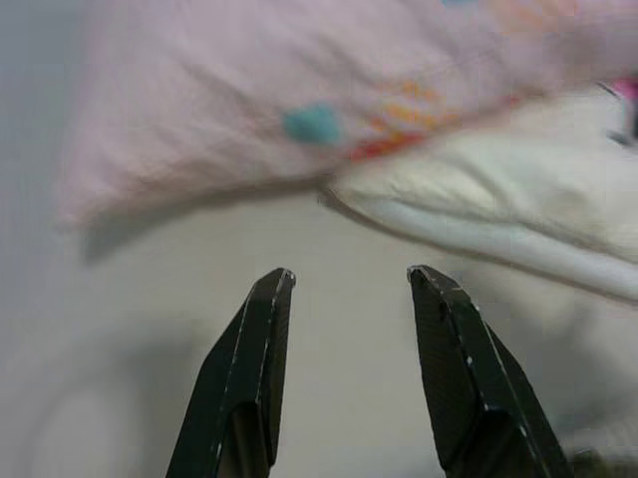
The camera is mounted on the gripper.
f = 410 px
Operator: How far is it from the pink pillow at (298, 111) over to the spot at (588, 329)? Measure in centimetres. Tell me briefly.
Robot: 27.8 cm or so.
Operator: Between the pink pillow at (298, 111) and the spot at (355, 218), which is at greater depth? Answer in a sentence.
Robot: The spot at (355, 218) is further.
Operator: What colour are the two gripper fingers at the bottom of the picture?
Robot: Black
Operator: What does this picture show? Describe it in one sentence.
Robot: Two dark gripper fingers point over a pale surface toward a blurry light pink pillow with colourful marks and a whitish cushion-like item beside it.
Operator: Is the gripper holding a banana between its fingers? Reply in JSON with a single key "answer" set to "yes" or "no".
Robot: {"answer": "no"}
